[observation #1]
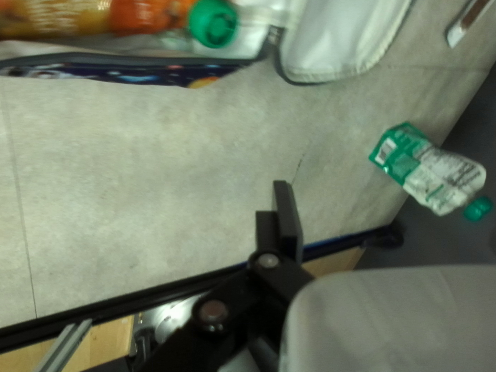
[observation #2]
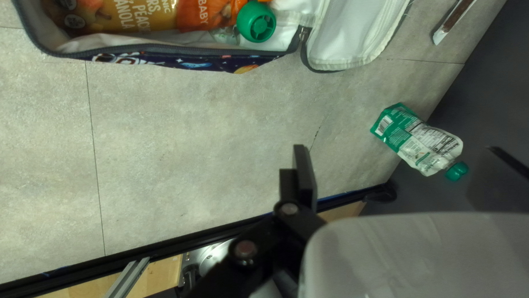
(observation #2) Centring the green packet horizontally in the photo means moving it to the left.
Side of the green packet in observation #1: right.
